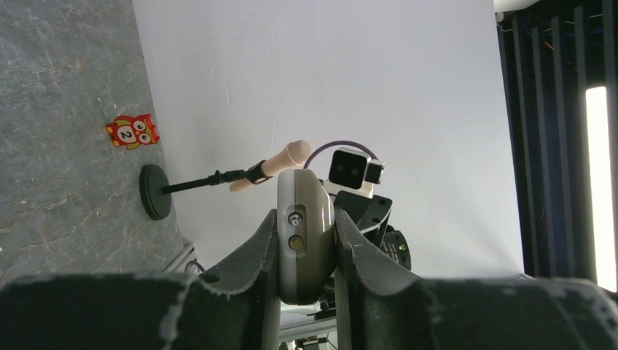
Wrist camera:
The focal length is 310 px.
- The point at (442, 79) or the point at (85, 93), farther from camera? Format: JSON
- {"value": "point at (442, 79)"}
- depth from camera for the point at (553, 177)
Give it in meters. Format: JSON
- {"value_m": 2.027}
- Camera-to-point at (331, 84) range? Give it in meters. Format: JSON
- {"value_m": 0.830}
- Looking at this photo, what's the depth of the point at (583, 215)? Give it in meters. Format: JSON
- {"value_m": 1.953}
- Q: distance between the point at (553, 177) and the point at (583, 215)? Give it in meters. Format: JSON
- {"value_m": 0.282}
- Find the distance between the point at (312, 131) and the camera. Give it in meters. Format: JSON
- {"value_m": 0.836}
- please estimate depth for the point at (445, 157)
Give it in meters. Format: JSON
- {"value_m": 0.881}
- Estimate how far the point at (442, 79) lies from the point at (331, 84) in the physical scene. Give it in meters. Format: JSON
- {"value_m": 0.309}
